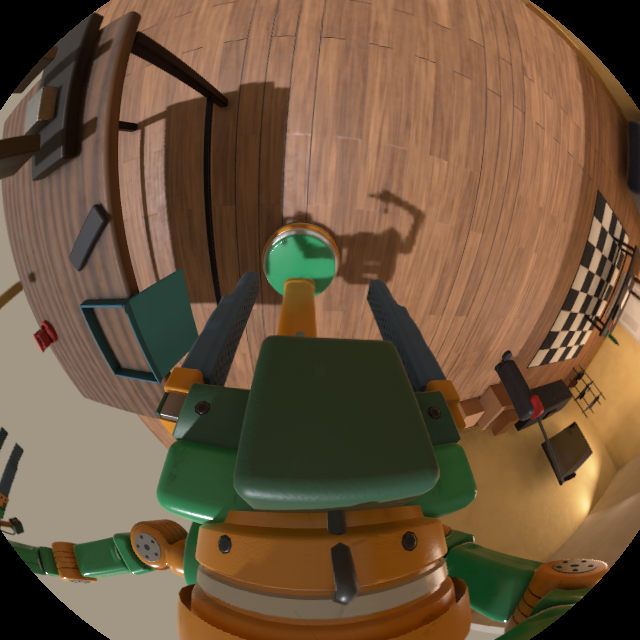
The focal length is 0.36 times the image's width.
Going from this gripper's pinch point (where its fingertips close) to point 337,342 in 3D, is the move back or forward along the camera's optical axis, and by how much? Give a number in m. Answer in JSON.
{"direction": "back", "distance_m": 0.116}

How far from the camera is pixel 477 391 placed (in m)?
2.25

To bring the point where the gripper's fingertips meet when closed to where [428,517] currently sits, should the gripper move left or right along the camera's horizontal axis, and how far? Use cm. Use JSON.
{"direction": "right", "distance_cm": 2.9}

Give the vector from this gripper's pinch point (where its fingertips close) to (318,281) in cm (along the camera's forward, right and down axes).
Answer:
(99.2, -0.3, -17.0)

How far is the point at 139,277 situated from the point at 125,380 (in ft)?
3.40

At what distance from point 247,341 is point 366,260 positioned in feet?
3.25

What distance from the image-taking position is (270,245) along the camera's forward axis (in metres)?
1.08

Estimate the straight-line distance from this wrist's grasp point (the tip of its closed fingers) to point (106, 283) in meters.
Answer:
0.56

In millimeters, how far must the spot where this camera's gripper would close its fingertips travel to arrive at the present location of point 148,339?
539

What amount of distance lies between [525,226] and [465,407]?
2061 mm

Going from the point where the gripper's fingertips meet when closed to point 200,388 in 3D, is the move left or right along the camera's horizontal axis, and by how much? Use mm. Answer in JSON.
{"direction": "left", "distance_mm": 31}

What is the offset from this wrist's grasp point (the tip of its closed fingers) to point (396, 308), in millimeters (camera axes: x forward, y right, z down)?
(-37, 49, 19)

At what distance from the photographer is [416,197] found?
109.8 centimetres

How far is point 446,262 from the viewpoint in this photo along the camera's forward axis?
1331 mm

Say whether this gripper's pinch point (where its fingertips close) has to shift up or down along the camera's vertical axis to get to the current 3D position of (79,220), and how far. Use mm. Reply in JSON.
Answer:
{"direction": "up", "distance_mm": 203}

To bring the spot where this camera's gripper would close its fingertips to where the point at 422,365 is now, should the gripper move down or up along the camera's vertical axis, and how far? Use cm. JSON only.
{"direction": "down", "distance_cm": 4.5}

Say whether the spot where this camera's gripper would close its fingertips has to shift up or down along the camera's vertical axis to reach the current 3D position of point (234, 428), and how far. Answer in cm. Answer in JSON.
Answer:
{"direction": "down", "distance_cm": 5.3}

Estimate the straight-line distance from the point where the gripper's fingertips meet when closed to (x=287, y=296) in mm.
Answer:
843

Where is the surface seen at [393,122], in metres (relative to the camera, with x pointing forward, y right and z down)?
(0.852, 0.386, -1.036)

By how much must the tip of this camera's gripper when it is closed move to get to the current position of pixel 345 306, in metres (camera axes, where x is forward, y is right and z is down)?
(1.320, 0.169, -0.062)
